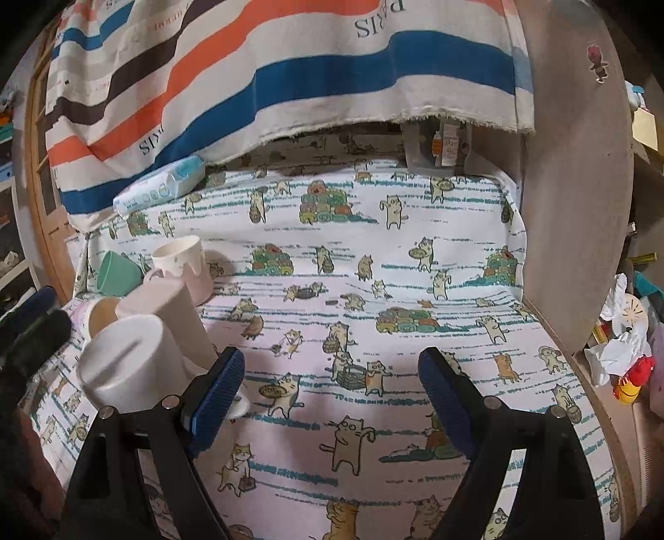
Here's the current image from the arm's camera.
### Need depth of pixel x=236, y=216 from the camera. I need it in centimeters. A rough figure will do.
I'd estimate 37 centimeters.

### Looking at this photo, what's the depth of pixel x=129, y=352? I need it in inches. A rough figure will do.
Somewhere near 4 inches.

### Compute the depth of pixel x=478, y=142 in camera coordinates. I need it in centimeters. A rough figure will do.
That's 36 centimeters.

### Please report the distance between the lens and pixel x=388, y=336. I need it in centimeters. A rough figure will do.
That's 27 centimeters.

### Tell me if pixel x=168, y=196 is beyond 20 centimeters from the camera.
Yep

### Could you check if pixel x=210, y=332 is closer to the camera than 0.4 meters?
Yep

